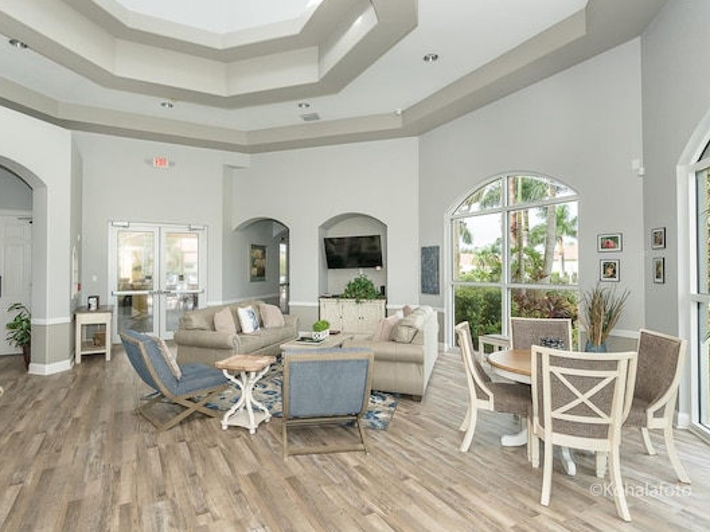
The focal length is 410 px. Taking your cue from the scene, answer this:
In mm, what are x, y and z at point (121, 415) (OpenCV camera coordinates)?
(-2305, 1478, 3918)

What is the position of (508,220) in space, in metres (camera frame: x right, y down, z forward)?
(2.24, -0.66, 6.27)

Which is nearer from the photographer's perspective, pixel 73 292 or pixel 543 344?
pixel 543 344

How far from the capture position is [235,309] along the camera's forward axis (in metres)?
6.24

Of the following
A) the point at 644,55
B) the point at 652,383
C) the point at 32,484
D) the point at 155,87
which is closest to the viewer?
the point at 32,484

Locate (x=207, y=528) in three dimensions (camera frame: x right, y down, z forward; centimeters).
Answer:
(-83, 147, 226)

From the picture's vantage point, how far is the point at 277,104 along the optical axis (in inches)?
247

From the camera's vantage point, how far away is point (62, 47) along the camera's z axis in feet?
13.8

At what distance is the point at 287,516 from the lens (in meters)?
2.41

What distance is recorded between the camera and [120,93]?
18.4ft

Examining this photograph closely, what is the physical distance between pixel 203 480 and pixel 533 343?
10.2ft

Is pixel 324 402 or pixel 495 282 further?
pixel 495 282

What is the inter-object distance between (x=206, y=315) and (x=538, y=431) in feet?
14.7

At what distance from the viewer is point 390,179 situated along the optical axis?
758 cm

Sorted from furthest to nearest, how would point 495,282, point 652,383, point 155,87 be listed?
point 495,282 → point 155,87 → point 652,383

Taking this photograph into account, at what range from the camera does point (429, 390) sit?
16.1ft

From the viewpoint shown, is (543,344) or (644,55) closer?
(543,344)

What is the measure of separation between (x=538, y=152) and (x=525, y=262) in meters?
1.51

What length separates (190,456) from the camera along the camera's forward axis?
10.2 feet

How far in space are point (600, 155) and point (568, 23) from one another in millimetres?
1448

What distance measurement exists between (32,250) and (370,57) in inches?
207

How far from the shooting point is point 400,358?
4.43 metres

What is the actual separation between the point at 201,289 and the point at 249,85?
3.98 m
